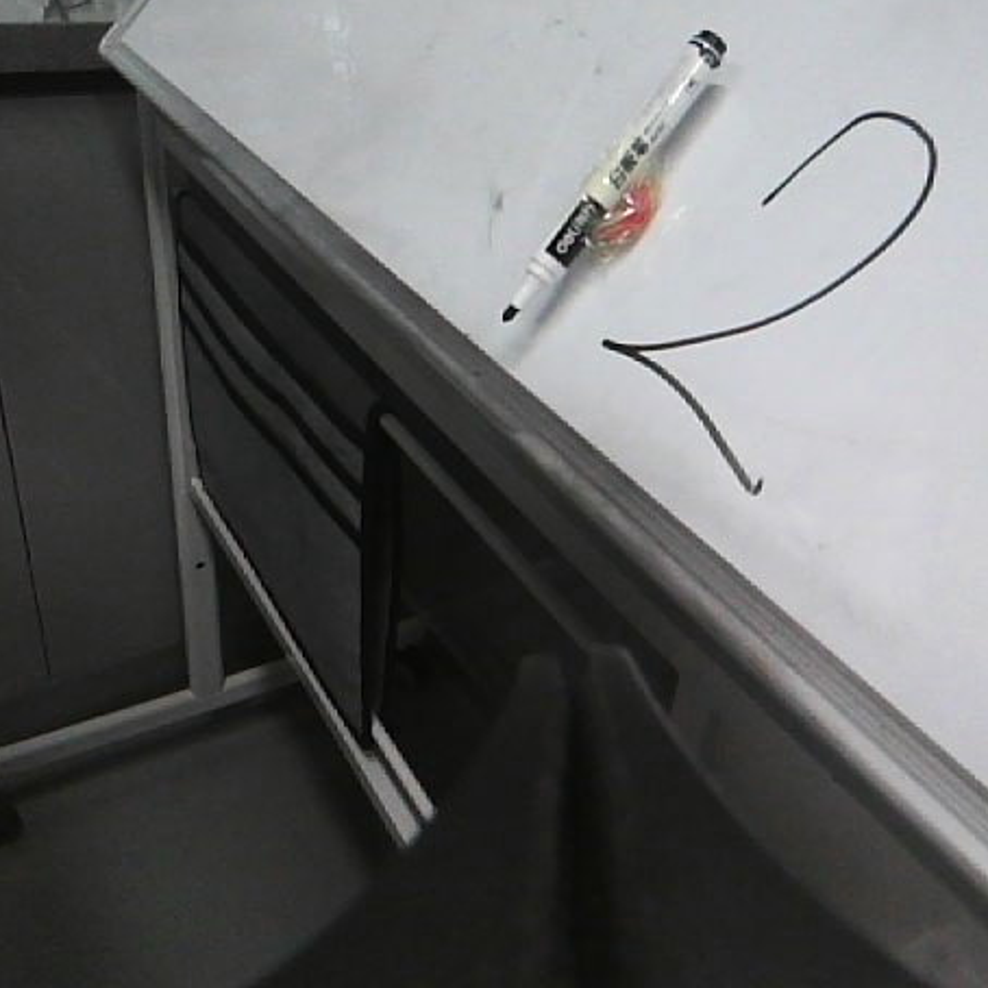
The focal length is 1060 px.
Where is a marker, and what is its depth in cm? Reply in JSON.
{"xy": [664, 112], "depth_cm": 41.8}
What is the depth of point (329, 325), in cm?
67.3
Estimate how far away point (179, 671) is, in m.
1.31
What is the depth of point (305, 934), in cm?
116.4
